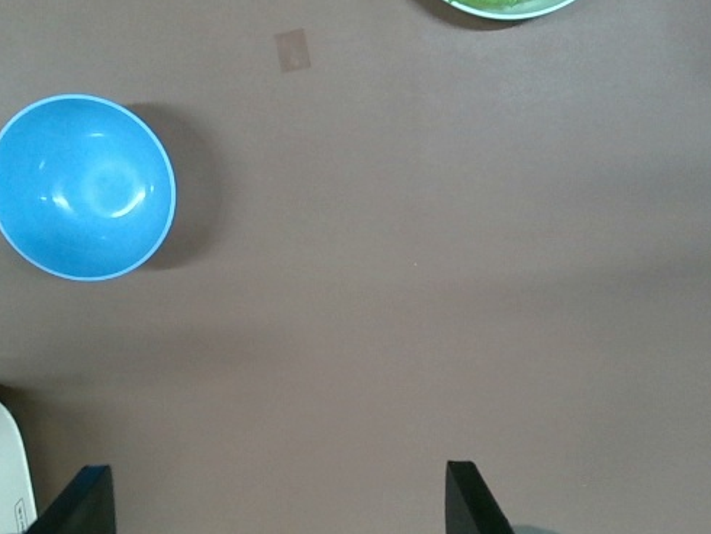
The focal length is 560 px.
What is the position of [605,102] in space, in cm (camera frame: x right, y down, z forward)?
(20.5, -13.5, 47.3)

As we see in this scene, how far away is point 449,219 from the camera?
48.1cm

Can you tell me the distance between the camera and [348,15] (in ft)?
1.427

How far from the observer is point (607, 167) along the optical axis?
0.485 meters

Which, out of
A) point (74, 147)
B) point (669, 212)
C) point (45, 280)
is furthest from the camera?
point (669, 212)

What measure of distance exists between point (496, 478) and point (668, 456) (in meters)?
0.167

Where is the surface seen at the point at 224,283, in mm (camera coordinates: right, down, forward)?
(-112, 14, 473)

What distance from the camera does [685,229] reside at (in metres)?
0.506

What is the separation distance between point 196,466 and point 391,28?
16.31 inches

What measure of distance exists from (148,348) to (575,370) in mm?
383

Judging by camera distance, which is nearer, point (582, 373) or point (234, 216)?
point (234, 216)

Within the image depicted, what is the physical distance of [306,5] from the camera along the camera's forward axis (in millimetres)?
430

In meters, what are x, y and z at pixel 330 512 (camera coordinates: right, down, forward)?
(-0.025, 0.233, 0.533)

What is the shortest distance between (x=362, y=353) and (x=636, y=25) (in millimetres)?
350

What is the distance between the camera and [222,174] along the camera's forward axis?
0.452m

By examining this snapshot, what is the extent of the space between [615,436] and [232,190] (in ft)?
1.378

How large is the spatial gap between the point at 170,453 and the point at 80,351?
4.83 inches

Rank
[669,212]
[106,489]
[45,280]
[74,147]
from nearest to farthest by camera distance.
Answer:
[106,489] < [74,147] < [45,280] < [669,212]

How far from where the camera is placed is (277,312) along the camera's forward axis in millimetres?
483

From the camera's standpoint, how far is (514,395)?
0.524m

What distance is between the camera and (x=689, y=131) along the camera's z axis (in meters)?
0.486

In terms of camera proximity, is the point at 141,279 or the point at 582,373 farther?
the point at 582,373
